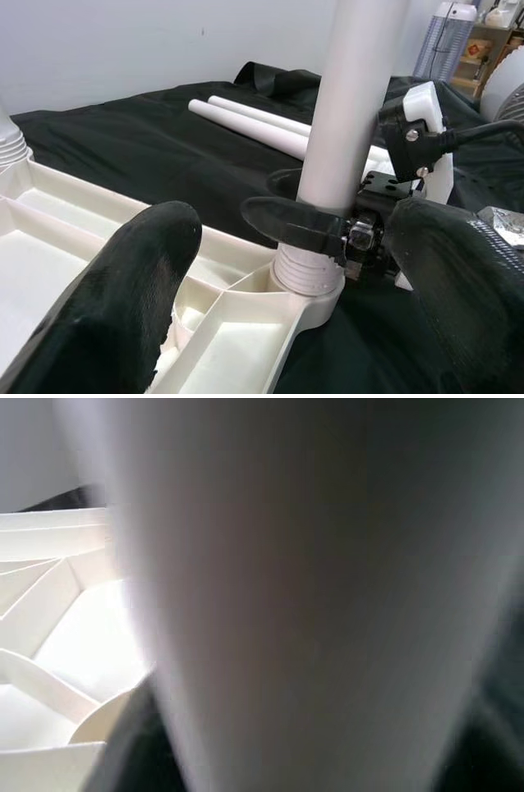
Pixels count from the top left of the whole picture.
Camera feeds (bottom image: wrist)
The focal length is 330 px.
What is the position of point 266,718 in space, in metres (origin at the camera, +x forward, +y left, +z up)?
(0.056, -0.001, -0.022)

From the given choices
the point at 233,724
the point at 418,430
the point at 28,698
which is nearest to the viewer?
the point at 418,430

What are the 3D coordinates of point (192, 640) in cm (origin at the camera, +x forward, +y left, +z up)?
(5.4, 1.1, -0.8)

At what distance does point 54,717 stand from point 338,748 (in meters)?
0.185

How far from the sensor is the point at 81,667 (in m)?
0.214

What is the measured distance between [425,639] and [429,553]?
0.55 inches

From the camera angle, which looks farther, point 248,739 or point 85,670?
point 85,670

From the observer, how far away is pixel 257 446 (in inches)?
1.56

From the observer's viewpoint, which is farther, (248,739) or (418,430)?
(248,739)

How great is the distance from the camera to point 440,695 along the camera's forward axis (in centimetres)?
5.6

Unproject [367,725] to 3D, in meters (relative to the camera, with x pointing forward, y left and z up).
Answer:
(0.056, -0.018, -0.023)

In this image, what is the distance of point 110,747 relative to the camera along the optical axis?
0.205ft

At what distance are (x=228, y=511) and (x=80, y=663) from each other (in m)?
0.217

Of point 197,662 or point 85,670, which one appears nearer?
point 197,662

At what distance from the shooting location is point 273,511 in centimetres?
4.3

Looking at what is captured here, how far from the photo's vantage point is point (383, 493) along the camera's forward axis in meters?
0.041

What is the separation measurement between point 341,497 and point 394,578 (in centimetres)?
1.4

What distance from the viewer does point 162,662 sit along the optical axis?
0.062 m

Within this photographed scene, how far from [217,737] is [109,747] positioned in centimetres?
2.1

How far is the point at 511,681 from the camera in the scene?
0.201 ft

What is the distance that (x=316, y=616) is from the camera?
0.048 m

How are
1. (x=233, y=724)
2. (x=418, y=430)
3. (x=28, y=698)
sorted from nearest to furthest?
1. (x=418, y=430)
2. (x=233, y=724)
3. (x=28, y=698)
